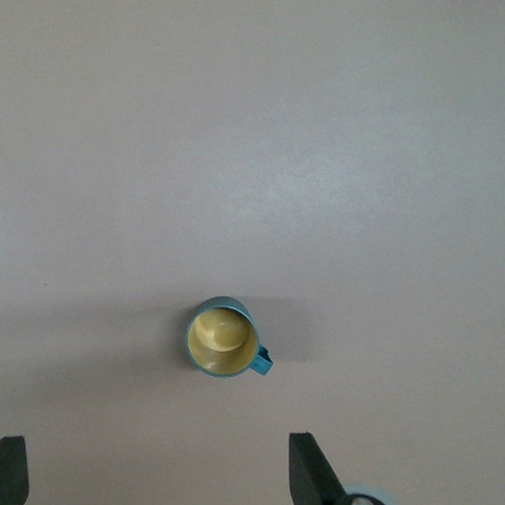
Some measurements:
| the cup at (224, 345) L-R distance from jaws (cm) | right by 6.1 |
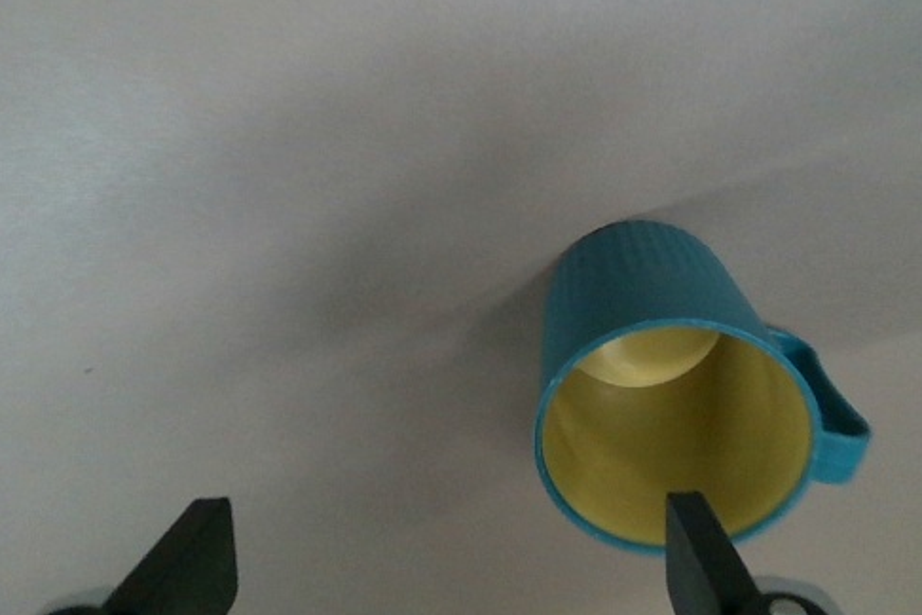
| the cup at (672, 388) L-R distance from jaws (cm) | right by 8.5 |
